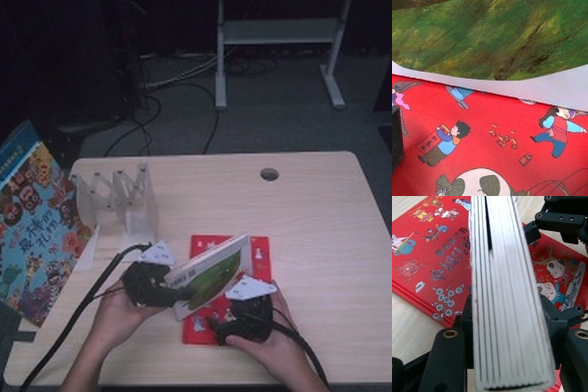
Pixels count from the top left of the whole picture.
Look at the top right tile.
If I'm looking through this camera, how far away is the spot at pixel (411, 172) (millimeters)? 90 millimeters
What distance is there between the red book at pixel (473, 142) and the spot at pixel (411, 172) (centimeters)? 2.9 centimeters
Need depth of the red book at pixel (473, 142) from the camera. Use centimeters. 9.8 centimeters
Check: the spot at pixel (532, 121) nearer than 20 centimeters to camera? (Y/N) Y
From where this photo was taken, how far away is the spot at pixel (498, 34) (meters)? 0.085 meters
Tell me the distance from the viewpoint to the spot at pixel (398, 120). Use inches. 3.1 inches
